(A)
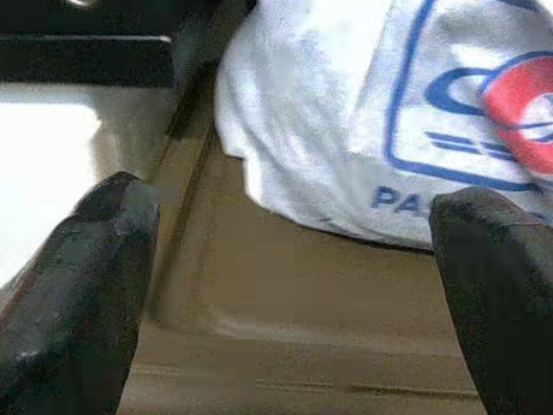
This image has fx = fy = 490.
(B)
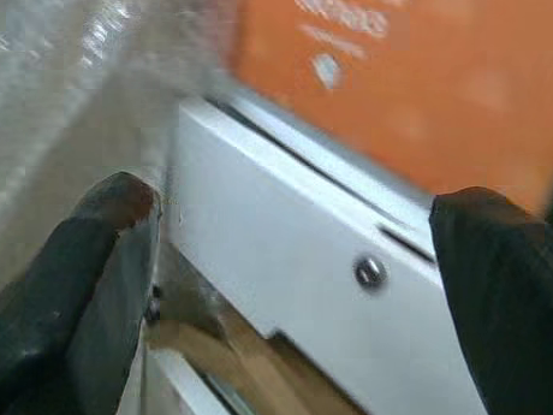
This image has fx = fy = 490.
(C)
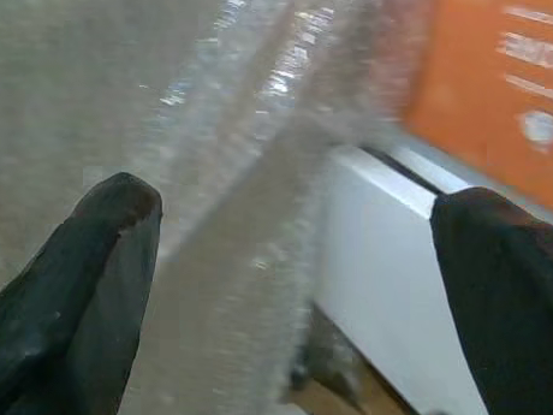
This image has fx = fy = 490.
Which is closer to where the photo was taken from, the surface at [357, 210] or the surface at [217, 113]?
the surface at [217, 113]
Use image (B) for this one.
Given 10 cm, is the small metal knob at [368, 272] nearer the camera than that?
no
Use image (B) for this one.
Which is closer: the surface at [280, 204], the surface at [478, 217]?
the surface at [478, 217]
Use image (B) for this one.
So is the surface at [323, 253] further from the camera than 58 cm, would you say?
no
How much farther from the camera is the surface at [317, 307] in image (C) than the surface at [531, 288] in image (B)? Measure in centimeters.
31.8 cm
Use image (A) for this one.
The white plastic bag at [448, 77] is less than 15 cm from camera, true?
no
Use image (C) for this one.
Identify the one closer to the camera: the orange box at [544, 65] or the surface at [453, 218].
the surface at [453, 218]
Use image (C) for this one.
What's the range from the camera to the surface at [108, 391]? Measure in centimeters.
7.0 cm
